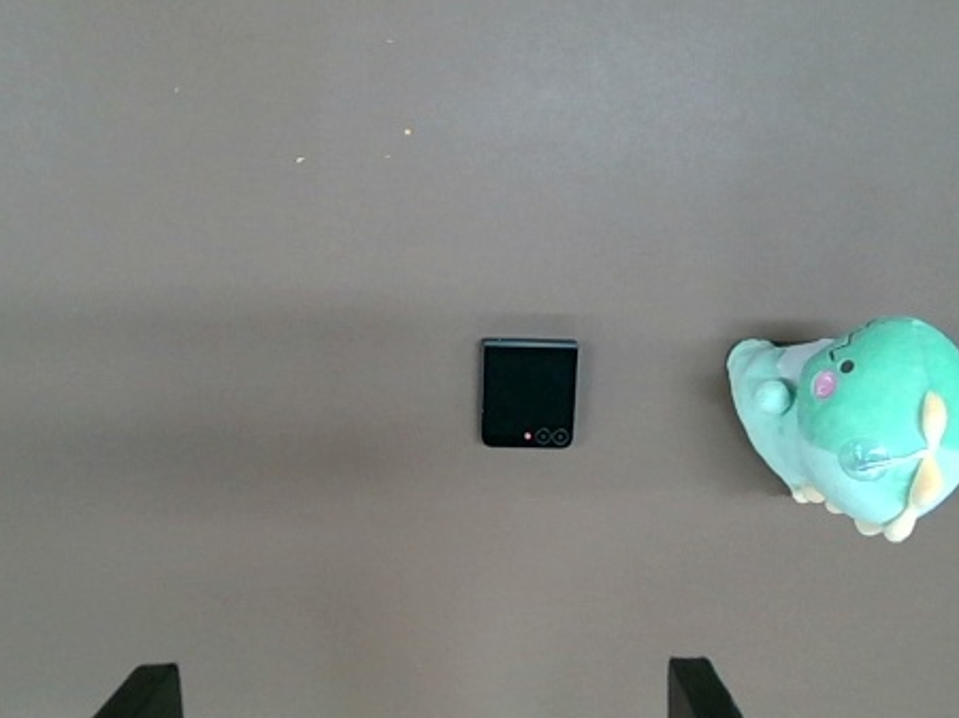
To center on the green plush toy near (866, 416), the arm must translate right.
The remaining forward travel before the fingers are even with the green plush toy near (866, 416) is 30 centimetres.
